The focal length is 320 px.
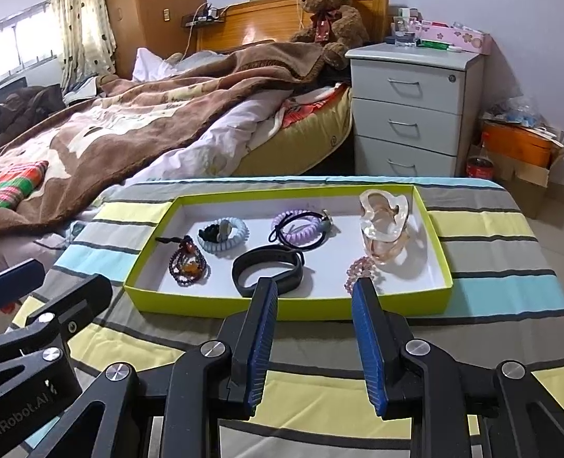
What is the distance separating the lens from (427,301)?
0.22 meters

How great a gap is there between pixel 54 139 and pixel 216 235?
3.651 ft

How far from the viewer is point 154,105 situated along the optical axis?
1.21m

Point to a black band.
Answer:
(268, 267)

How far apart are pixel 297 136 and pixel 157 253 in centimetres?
72.1

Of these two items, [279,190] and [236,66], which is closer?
[279,190]

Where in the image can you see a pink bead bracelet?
[361,270]

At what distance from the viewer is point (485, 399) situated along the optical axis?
0.06m

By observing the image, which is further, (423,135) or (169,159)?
(423,135)

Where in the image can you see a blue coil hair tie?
[223, 234]

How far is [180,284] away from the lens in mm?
298

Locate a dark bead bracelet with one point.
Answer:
(188, 265)

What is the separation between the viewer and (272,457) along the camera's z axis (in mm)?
168

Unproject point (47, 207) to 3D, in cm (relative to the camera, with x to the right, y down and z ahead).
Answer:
(-53.3, -3.7, 58.1)

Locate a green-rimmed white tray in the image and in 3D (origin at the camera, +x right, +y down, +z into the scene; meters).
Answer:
(148,270), at (-0.134, 0.042, 0.301)

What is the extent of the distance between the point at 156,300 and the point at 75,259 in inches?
7.40

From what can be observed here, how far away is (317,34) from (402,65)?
1.447ft

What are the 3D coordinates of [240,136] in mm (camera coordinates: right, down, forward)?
(-107, -232, 784)

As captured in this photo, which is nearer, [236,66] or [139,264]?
[139,264]

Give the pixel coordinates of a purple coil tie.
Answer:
(299, 225)

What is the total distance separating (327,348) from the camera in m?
0.23

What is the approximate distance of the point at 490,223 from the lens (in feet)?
0.99

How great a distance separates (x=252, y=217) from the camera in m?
0.37
